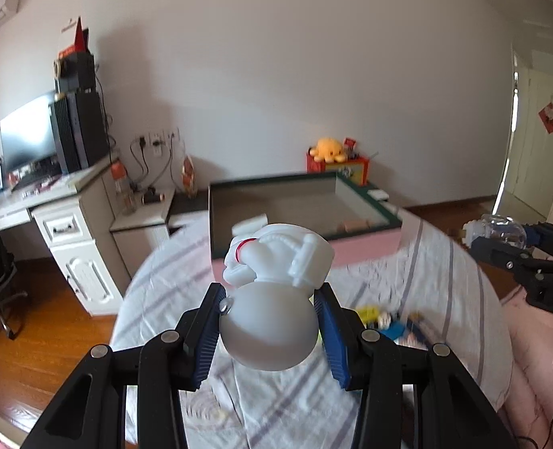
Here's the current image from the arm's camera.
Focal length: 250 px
**Give the depth of pixel (436,163) relative to the camera.**
1.75 meters.

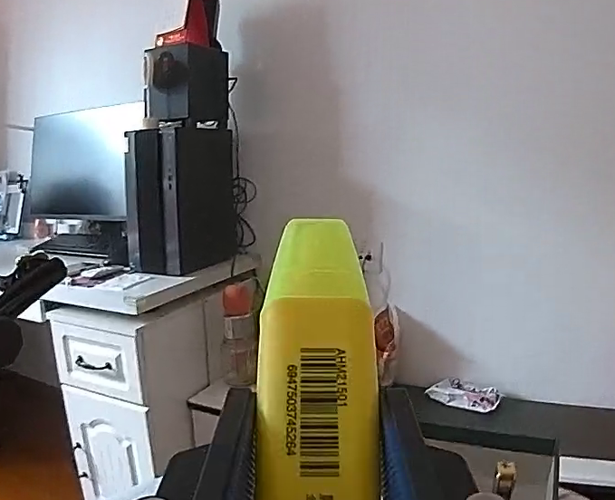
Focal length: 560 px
**Give the depth of pixel (603,188) relative to the camera.**
1.24 meters.

